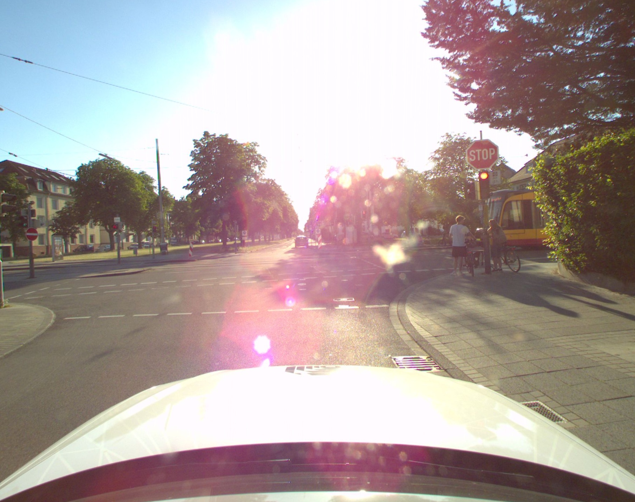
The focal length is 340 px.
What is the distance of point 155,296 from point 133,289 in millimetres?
2102

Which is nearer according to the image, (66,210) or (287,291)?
(287,291)

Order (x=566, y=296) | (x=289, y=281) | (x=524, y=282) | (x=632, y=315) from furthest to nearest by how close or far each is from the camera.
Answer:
(x=289, y=281)
(x=524, y=282)
(x=566, y=296)
(x=632, y=315)

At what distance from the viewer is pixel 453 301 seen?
702 centimetres

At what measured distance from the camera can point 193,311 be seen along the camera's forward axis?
724 cm

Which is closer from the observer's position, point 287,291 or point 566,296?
point 566,296

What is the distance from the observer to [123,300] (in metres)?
8.69

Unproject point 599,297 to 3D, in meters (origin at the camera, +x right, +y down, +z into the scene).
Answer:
(5.08, 0.82, 6.33)

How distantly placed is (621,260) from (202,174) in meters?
36.2

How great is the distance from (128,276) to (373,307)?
38.3 feet

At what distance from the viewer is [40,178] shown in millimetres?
60631

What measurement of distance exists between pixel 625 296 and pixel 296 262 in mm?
12860

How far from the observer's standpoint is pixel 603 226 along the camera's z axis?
269 inches

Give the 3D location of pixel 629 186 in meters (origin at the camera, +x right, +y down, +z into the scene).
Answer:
(5.31, -1.10, 5.92)

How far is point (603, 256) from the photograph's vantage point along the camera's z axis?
23.2 feet

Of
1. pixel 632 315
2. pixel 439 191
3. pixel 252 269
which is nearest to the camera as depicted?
pixel 632 315

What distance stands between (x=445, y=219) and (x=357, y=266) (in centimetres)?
5085

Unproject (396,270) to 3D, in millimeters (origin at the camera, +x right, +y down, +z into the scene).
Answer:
(2886, 709, 12680)

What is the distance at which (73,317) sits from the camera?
22.5 ft

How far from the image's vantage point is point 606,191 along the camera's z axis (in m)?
6.40

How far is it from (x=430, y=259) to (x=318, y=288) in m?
8.88

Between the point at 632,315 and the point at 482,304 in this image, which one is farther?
the point at 482,304

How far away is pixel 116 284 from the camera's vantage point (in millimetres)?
12190
